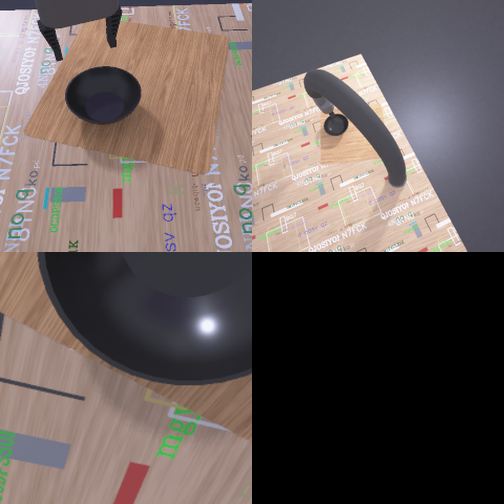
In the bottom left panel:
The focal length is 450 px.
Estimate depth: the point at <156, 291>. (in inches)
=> The depth is 8.9 in.
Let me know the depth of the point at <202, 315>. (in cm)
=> The camera is 22.6 cm from the point at <202, 315>.
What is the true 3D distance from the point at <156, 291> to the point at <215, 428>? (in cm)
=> Looks like 10.6 cm.
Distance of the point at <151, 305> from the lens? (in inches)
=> Roughly 8.8 in.
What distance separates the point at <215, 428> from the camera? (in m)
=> Depth: 0.285 m.
